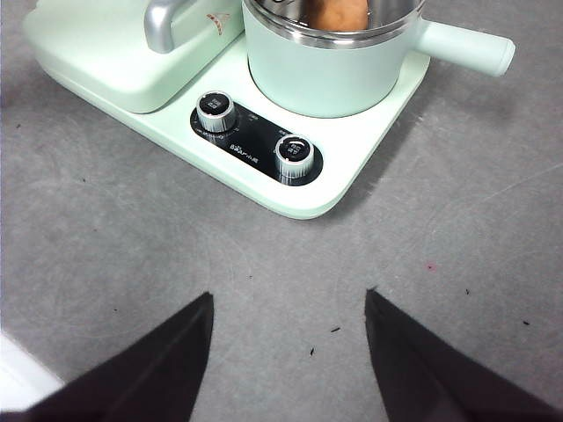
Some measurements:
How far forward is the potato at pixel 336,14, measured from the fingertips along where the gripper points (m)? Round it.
Something like 0.26 m.

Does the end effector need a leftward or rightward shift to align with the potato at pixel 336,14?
Right, that's it.

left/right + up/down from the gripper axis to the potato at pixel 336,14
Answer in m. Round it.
It's 0.04 m to the right and 0.10 m up.

